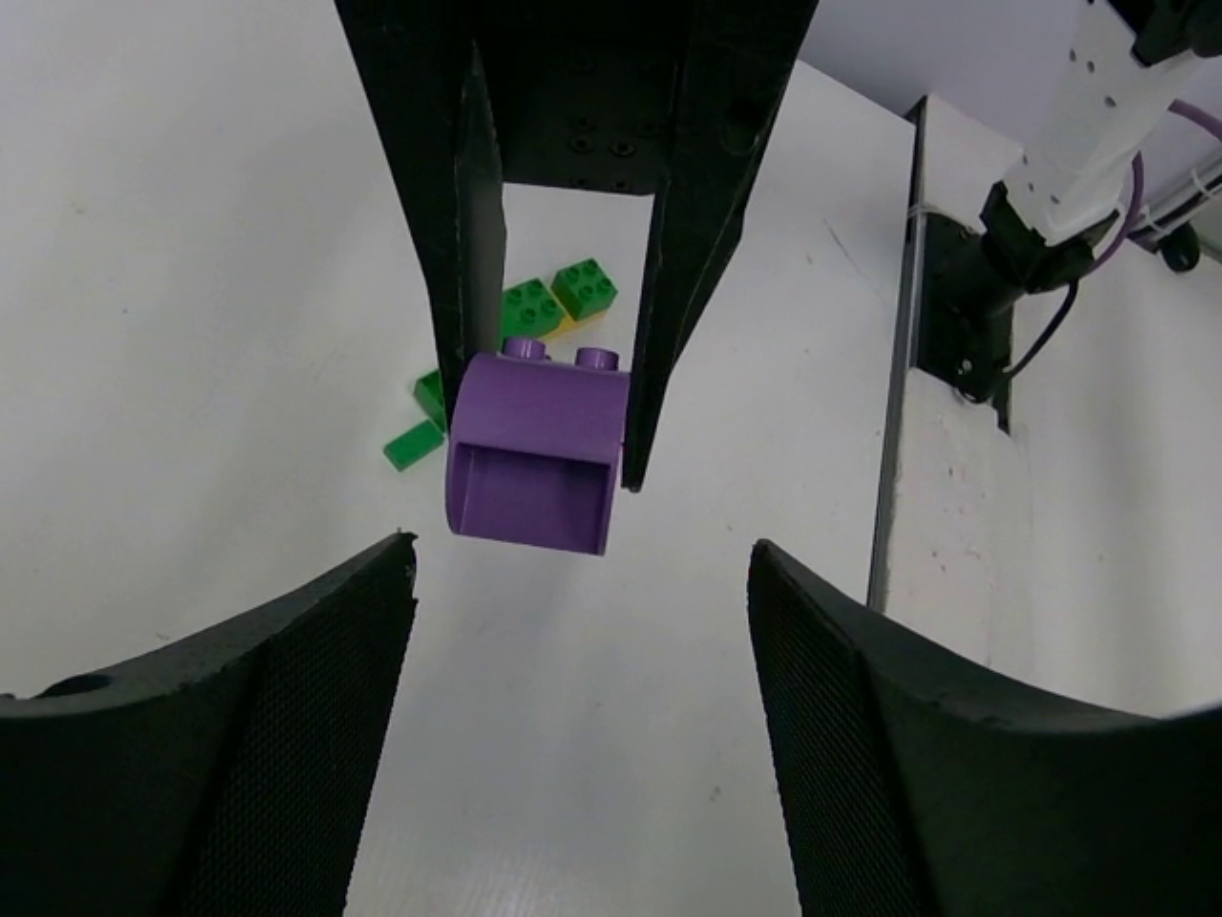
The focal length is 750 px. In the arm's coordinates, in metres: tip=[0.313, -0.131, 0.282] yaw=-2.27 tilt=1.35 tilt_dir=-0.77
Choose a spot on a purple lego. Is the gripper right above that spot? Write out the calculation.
Purple lego: pixel (537, 430)
Going straight down, the gripper lands at: (578, 551)
Error right in the picture ≈ -0.014 m
Error up in the picture ≈ 0.017 m
Picture right, in the arm's axes = (cos(yaw), sin(yaw)) = (cos(-2.27), sin(-2.27)) = (-0.644, -0.765)
Picture up, in the arm's axes = (-sin(yaw), cos(yaw)) = (0.765, -0.644)
Move = error right · picture right + error up · picture up = -0.014 · (-0.644, -0.765) + 0.017 · (0.765, -0.644) = (0.022, 0.000) m
New position = tip + move = (0.313, -0.131) + (0.022, 0.000) = (0.335, -0.131) m
Length of the move = √(0.022² + 0.000²) = 0.022 m
Lined up (within 0.02 m)? 0.022 ≥ 0.02, so no
